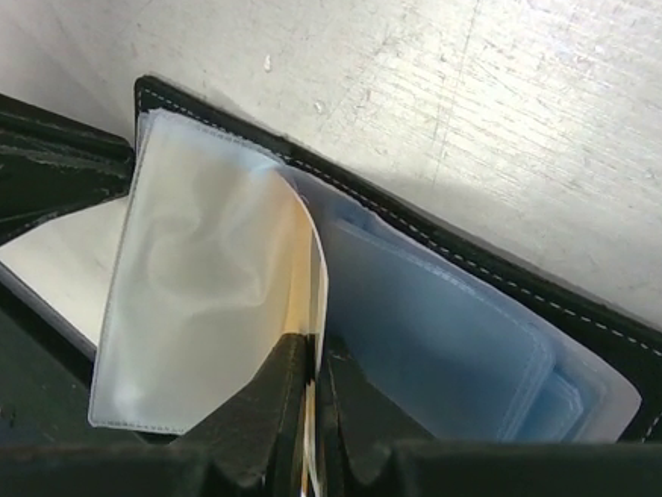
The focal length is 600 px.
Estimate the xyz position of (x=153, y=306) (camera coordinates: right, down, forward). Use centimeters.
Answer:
(-5.2, 1.7, 17.2)

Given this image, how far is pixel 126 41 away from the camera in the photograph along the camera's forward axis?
6.77 inches

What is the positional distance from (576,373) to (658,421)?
17 millimetres

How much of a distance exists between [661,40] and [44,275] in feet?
0.802

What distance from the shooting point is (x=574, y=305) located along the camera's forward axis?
0.118m

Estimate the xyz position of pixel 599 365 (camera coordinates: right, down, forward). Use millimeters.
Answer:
(53, 23, 118)

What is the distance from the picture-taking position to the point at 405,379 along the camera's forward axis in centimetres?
14.4

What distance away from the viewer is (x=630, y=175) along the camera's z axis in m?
0.106

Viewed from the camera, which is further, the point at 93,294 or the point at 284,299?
the point at 93,294

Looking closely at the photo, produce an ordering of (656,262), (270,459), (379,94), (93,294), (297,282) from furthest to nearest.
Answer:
1. (93,294)
2. (297,282)
3. (379,94)
4. (656,262)
5. (270,459)

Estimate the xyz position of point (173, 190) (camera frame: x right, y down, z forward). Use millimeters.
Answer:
(-44, -16, 166)

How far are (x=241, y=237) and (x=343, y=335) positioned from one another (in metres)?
0.039

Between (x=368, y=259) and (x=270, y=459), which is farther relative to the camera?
(x=368, y=259)

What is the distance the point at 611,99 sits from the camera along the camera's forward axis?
4.08 inches

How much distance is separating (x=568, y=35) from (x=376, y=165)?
0.048 meters

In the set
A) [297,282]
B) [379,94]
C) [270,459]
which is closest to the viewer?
[270,459]

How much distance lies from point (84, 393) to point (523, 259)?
0.229 meters

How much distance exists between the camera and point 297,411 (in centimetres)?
10.4

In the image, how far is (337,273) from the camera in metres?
0.147

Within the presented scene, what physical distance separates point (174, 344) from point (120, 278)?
0.025m

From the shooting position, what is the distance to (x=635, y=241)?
0.358 ft

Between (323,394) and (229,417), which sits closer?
(229,417)

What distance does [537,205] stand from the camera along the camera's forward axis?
118mm
